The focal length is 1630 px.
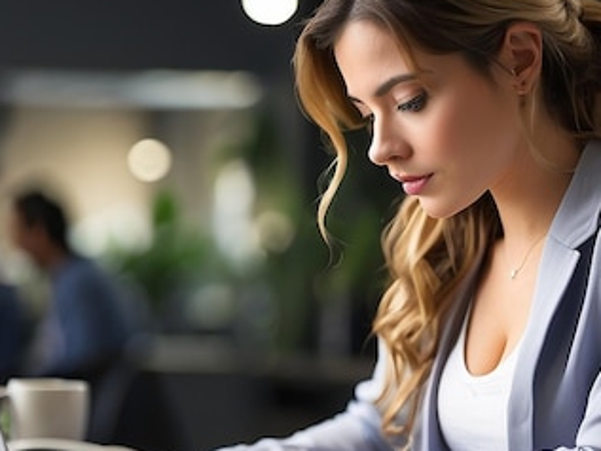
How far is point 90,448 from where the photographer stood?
1907mm

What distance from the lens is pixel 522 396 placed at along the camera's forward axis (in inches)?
69.9

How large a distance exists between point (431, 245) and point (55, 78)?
34.4 ft

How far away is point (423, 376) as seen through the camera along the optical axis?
81.5 inches

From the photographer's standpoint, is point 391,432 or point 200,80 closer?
point 391,432

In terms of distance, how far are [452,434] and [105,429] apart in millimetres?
3774

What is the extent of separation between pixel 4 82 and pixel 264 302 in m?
2.35

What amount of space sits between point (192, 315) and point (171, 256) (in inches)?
53.9

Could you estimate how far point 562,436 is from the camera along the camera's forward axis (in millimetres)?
1768

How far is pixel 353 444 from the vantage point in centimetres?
209

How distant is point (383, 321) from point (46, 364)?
5.85 m

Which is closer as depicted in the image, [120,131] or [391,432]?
[391,432]

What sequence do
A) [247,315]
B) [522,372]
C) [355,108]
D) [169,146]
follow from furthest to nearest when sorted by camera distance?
[169,146] > [247,315] > [355,108] > [522,372]

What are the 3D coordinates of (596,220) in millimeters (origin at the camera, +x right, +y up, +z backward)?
(327, 5, -1804)

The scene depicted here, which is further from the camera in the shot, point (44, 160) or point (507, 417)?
point (44, 160)

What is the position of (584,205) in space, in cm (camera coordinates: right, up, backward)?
(32, 2, -184)

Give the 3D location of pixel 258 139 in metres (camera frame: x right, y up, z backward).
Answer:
(-0.26, 0.53, -10.13)

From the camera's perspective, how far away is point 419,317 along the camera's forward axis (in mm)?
2117

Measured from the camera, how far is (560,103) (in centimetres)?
199

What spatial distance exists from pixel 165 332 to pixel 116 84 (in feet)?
8.55

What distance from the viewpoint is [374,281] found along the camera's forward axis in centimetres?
810

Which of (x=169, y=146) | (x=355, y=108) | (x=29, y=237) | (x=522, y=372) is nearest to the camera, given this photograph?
(x=522, y=372)

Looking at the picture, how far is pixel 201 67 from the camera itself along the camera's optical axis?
11.3 m
